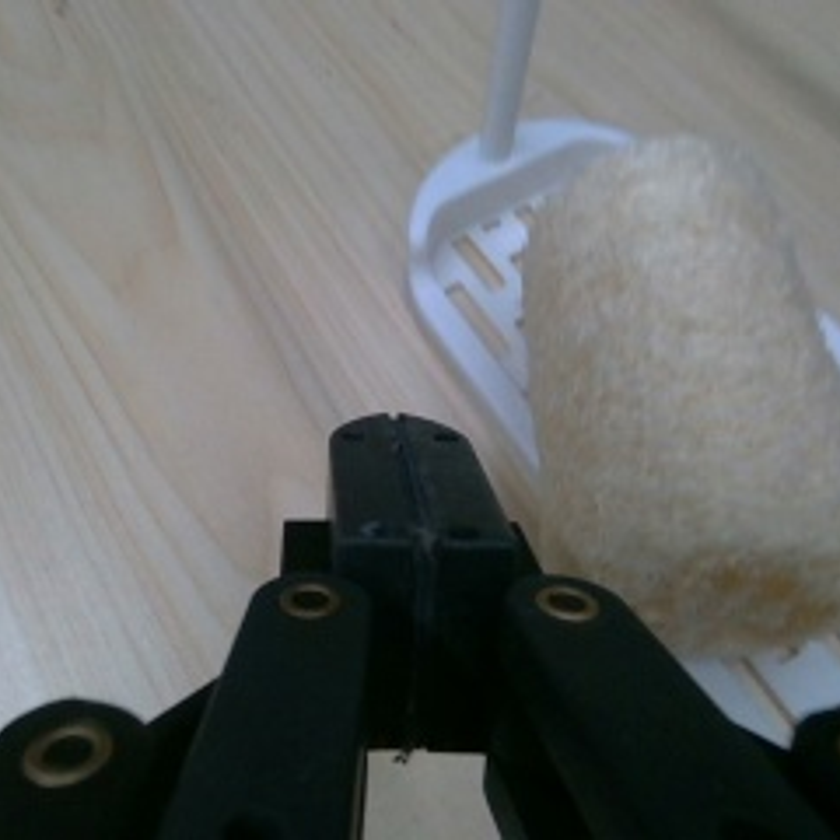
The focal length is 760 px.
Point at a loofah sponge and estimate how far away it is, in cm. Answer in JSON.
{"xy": [712, 512], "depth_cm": 10.7}
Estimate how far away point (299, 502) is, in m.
0.161
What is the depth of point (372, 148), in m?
0.201
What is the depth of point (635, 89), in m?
0.204
